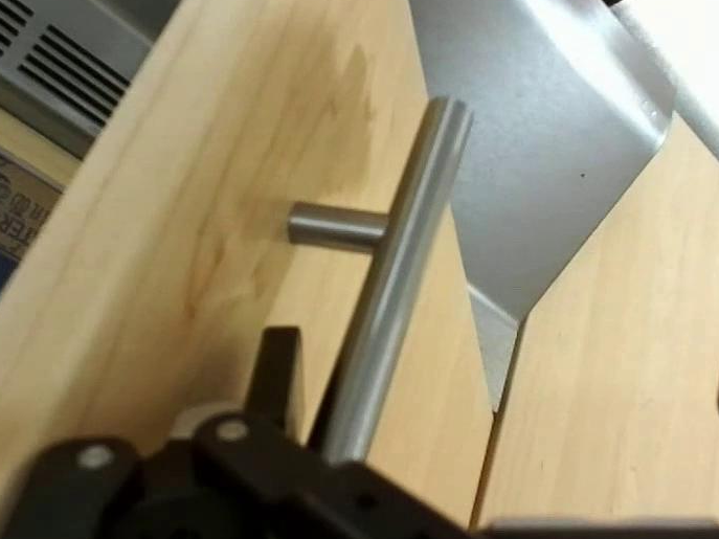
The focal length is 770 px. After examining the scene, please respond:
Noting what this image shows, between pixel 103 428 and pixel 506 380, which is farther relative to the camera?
pixel 506 380

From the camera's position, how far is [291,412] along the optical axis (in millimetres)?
131

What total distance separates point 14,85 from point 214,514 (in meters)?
0.28

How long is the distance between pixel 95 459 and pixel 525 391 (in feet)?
1.40

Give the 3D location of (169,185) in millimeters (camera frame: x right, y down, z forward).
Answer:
(-31, -13, 125)

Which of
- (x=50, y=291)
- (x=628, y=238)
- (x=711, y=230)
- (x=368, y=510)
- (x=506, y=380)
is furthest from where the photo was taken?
(x=711, y=230)

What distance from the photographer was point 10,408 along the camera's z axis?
10.7 centimetres

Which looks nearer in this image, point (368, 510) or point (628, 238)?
point (368, 510)

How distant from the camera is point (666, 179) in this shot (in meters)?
0.68

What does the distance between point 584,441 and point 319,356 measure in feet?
1.28

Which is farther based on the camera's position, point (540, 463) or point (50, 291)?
point (540, 463)

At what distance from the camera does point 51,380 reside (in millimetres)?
109

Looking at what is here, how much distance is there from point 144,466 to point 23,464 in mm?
17

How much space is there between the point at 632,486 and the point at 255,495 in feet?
1.71

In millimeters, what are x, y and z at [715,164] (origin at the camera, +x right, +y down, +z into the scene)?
(349, -103, 747)

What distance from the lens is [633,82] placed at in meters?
0.39

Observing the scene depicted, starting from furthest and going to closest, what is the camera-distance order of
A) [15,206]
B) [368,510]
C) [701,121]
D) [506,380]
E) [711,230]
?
[701,121], [711,230], [506,380], [15,206], [368,510]

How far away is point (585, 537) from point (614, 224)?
553 millimetres

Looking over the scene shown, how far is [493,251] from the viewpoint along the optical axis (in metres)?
0.46

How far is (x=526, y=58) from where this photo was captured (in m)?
0.37

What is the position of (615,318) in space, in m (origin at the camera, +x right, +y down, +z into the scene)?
(0.198, 0.038, 0.587)

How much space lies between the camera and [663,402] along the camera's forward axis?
602 millimetres

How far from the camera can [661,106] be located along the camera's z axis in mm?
397
